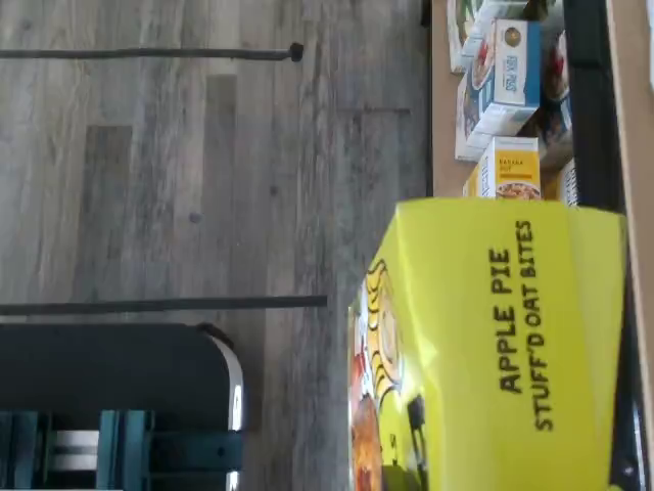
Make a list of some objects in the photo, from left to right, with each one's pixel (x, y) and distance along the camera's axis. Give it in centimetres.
- wooden shelf: [450, 175], 100.8 cm
- blue and white box: [500, 91], 81.5 cm
- yellow and white box: [509, 168], 79.7 cm
- blue and white box: [554, 124], 89.0 cm
- yellow and white box: [563, 188], 87.8 cm

